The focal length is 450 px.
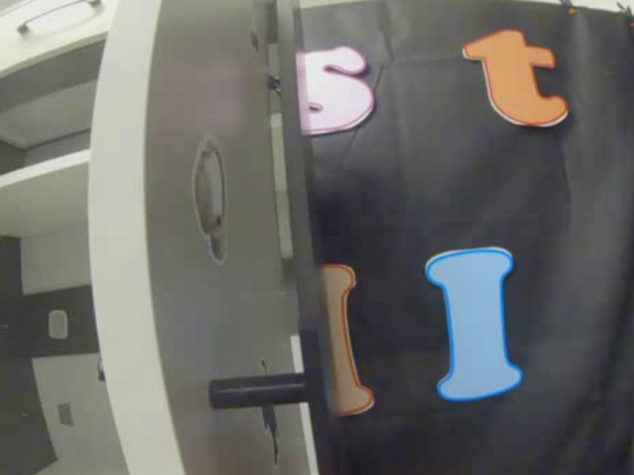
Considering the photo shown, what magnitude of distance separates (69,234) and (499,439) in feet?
2.674

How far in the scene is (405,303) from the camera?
69.7 centimetres

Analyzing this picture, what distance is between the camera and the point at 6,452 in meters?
0.456

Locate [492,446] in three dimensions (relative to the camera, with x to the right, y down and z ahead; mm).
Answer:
(300, 399, 634)

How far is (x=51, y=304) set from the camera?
0.611 meters

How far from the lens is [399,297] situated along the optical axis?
70.0cm

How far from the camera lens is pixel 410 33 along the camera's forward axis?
0.791 m

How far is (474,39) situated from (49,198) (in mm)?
797

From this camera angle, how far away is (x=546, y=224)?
695 mm

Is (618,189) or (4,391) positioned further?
(618,189)

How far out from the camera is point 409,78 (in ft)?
2.526

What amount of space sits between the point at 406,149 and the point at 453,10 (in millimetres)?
408

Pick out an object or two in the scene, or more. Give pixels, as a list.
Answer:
- handle post (260, 391)

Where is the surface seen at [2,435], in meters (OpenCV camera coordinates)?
(-0.473, 0.285, 0.461)

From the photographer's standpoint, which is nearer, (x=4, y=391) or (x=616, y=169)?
(x=4, y=391)

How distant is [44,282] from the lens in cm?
61.7

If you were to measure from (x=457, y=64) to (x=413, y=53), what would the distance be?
0.086m
